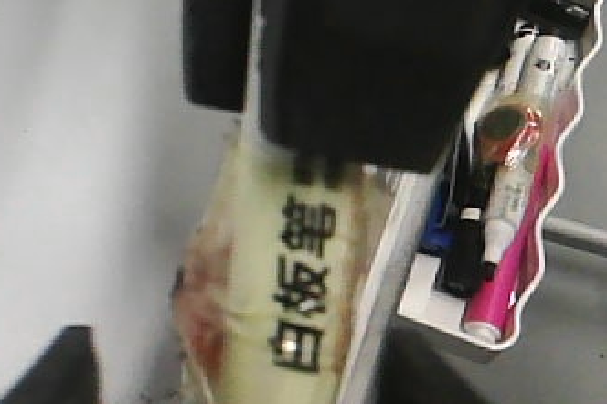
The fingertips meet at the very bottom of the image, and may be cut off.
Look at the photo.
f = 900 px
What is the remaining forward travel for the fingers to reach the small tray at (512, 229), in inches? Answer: To be level with the small tray at (512, 229), the gripper must still advance 10 in.
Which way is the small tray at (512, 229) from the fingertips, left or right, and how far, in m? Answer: Taken left-right from the claw, the small tray at (512, 229) is located 0.12 m right.
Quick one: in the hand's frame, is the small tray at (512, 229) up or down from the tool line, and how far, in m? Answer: In the tool frame, the vertical correction needed to align with the small tray at (512, 229) is 0.10 m down.
